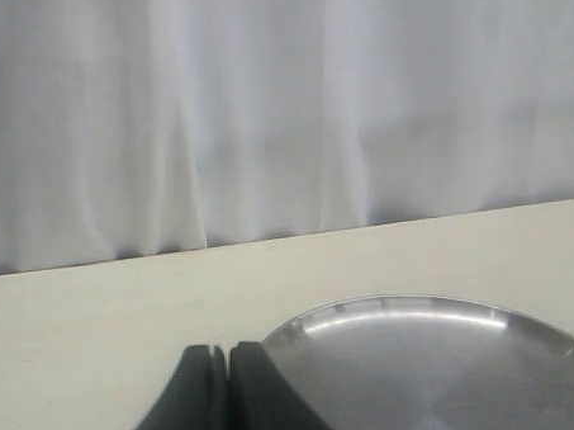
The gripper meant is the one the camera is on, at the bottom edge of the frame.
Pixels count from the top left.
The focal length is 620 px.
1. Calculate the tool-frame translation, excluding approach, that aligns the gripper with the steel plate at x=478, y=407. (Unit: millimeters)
Right: 170 mm, then down: 174 mm.
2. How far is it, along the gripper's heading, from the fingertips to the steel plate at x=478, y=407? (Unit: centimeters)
25.6 cm.
